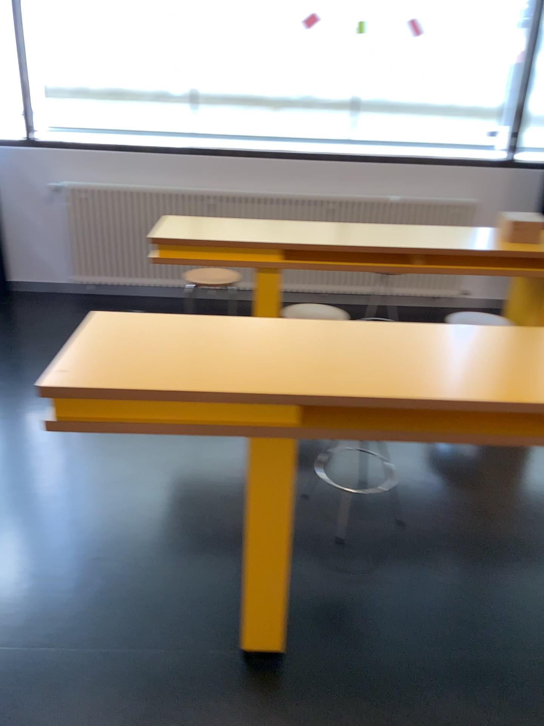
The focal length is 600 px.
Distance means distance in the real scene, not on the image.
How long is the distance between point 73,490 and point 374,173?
3.11 meters

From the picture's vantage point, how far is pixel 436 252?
2.82 metres

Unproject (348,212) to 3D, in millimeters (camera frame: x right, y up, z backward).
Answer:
(542, 993, -4180)

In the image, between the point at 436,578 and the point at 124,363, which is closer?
the point at 124,363

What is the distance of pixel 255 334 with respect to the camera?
1681 mm

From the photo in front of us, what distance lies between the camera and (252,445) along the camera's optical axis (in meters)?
1.46

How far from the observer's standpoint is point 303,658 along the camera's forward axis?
1771mm

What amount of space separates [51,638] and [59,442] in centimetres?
111

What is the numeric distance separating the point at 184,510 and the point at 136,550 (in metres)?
0.27

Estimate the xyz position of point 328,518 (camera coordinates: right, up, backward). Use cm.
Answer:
(23, -64, -234)

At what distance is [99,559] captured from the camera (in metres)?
2.09

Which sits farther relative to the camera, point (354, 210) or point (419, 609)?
point (354, 210)

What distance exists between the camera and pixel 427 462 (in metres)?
2.70

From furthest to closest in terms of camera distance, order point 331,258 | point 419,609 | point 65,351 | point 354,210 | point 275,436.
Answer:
point 354,210, point 331,258, point 419,609, point 65,351, point 275,436

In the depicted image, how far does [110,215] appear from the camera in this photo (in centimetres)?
439

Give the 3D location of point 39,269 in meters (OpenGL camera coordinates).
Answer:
(-1.80, 0.67, -4.66)

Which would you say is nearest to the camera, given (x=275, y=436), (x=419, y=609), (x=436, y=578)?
(x=275, y=436)

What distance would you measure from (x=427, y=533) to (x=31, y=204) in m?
3.68

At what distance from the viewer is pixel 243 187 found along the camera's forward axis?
4.30 metres

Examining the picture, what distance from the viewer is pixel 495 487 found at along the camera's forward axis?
257 cm

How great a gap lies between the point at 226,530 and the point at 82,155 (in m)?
3.14

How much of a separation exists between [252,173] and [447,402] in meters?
3.34

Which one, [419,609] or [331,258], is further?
[331,258]
